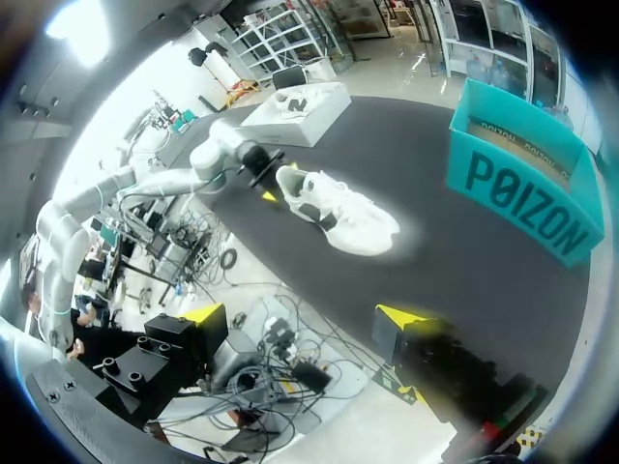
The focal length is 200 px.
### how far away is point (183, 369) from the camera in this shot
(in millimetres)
62 mm

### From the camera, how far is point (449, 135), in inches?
15.9 in

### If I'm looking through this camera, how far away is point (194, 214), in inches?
89.0 in

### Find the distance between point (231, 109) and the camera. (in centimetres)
136.4 cm

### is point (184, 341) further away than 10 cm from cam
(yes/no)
no

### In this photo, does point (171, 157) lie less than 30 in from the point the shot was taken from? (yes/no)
no

